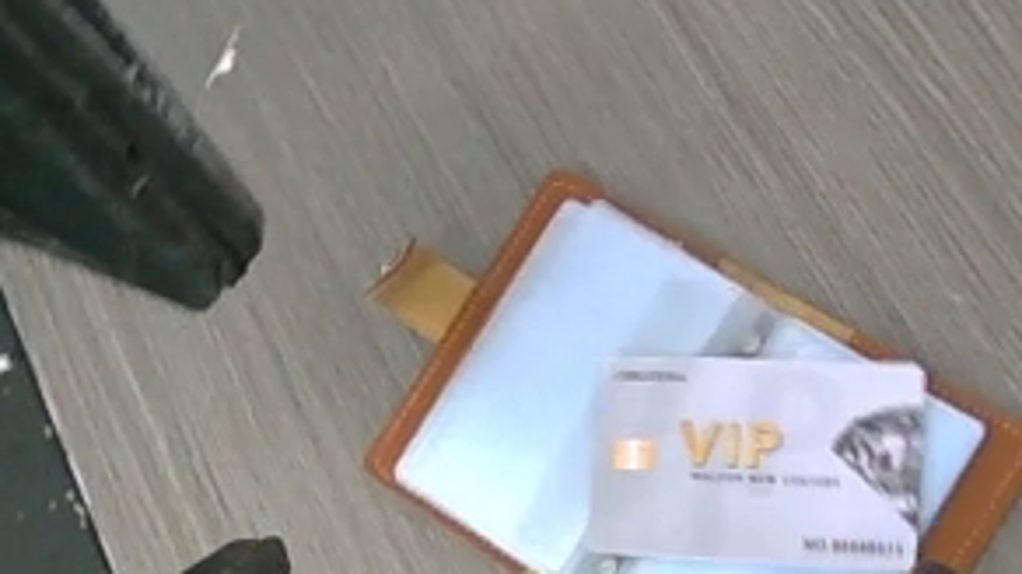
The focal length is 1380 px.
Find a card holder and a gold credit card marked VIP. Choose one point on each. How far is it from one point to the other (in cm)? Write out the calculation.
Card holder: pixel (488, 446), depth: about 37.9 cm
Gold credit card marked VIP: pixel (747, 463), depth: about 35.7 cm
Gap across the image: about 6.9 cm
Depth gap = 37.9 - 35.7 = 2.2 cm
Straight-line distance = sqrt(gap across the image^2 + depth gap^2) = sqrt(6.9^2 + 2.2^2) = 7.2 cm
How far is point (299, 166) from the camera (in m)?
0.421
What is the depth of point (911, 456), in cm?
34.8
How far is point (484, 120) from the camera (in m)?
0.409
